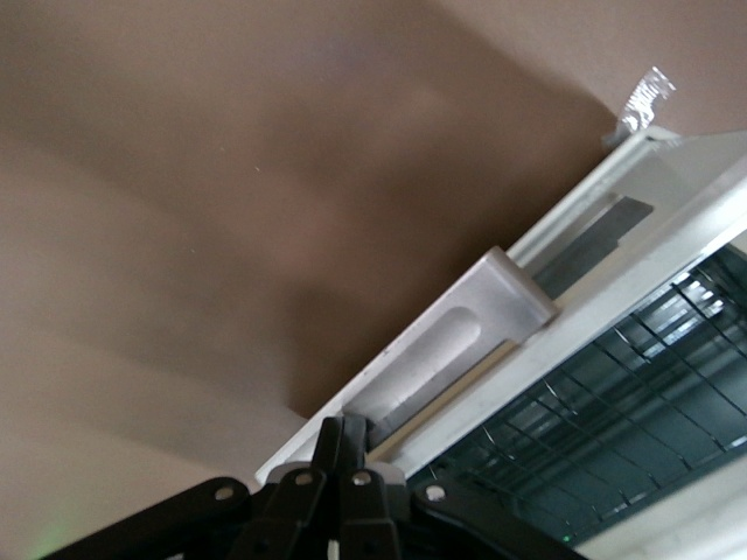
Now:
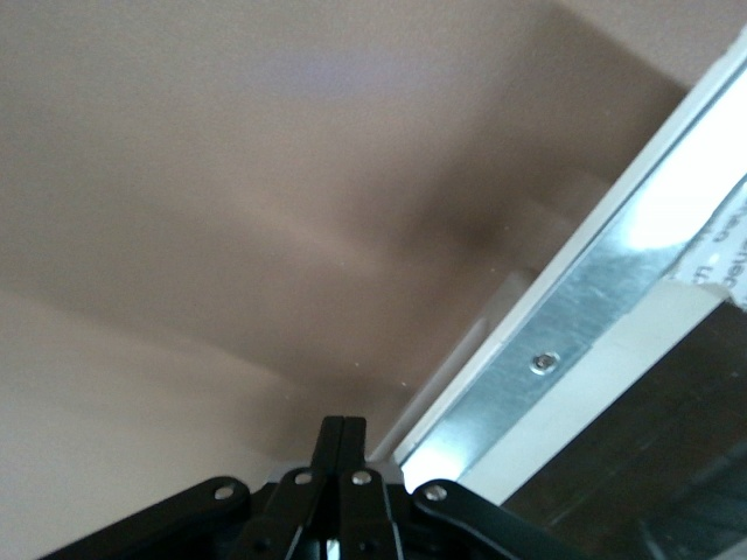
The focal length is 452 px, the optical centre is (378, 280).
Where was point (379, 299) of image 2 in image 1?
[239, 94]
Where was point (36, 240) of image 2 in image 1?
out of view
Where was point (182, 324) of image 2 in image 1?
[76, 98]
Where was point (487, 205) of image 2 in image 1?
[316, 28]
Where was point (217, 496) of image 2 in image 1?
on the gripper
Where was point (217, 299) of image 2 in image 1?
[108, 78]
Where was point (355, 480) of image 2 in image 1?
on the gripper
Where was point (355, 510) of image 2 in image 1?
on the gripper
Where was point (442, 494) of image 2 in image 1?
on the gripper
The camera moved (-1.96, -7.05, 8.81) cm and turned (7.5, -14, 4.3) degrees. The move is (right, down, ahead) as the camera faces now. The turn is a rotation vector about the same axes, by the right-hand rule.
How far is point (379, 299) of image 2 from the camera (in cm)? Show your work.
In image 1: (239, 94)
Lens distortion: small
With the camera's turn undone = (239, 94) rotated by (-7.5, 14, -4.3) degrees = (347, 173)
Disparity in y = 173 - 299 = -126 px
Pixels from centre = 173 - 280 = -107 px
Depth = (focal length * move down - pixels from centre * move ahead) / disparity = (452 * (-7.05) - (-107) * 8.81) / (-126) = (-3186.6 - (-942.67)) / (-126) = -2243.93 / (-126) = 17.8 cm
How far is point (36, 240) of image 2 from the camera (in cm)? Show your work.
In image 1: out of view, so can't triangulate
Estimated depth: about 17.4 cm
